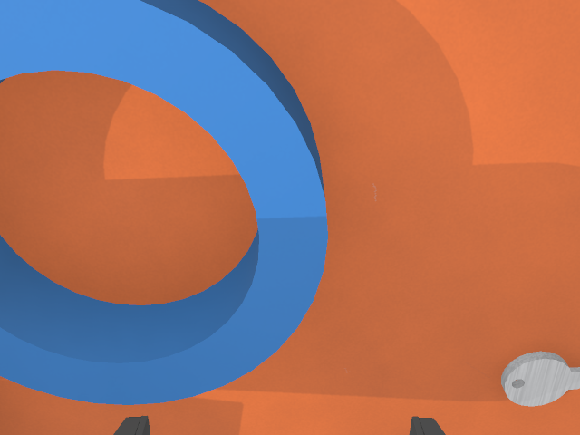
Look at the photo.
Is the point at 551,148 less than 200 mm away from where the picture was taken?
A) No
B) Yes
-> B
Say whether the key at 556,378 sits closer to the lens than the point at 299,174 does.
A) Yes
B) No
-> B
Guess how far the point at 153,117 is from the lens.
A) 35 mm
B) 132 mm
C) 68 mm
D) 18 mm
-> B
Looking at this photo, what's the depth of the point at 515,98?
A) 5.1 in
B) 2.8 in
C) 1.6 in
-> A
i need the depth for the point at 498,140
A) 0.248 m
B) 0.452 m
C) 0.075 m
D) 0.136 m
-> D
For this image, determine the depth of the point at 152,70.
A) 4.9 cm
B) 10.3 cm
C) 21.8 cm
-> B
